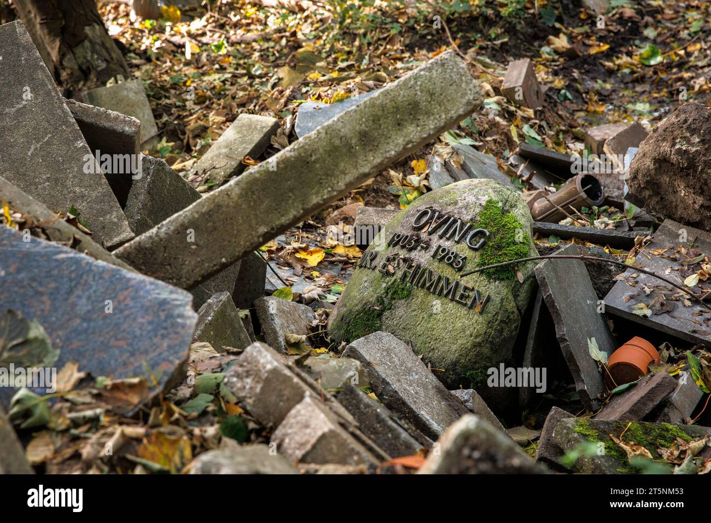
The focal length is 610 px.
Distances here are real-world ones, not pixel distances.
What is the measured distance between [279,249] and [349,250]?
2.01 ft

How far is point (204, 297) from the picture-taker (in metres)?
3.71

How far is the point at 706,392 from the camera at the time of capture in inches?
135

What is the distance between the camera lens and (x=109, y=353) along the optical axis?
2.05 meters

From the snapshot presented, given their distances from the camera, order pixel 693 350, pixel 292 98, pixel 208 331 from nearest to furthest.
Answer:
pixel 208 331 → pixel 693 350 → pixel 292 98

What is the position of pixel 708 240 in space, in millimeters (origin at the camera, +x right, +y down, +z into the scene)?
(2492, -145, 4328)

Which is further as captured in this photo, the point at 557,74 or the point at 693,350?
the point at 557,74

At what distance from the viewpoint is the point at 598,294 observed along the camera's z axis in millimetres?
4492

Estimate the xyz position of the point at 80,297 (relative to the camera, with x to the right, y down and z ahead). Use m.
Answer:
(-0.95, 0.13, 2.12)

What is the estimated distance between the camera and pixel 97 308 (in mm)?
2111

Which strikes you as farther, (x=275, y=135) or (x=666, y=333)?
(x=275, y=135)

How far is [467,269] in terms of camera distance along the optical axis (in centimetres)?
381

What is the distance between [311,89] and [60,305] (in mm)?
5494

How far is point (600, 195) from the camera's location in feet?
19.5

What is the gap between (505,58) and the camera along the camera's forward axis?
8.62m

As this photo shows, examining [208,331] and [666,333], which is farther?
[666,333]

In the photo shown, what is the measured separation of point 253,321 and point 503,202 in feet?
5.92

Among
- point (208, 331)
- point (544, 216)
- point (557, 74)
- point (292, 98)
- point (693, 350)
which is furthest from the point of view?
point (557, 74)

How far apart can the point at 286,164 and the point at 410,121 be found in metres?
0.66

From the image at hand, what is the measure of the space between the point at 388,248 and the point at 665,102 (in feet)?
19.8

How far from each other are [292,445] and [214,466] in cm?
35

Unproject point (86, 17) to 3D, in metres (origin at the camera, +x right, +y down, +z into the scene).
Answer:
(-3.24, -2.94, 7.40)

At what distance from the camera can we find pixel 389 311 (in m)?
3.94
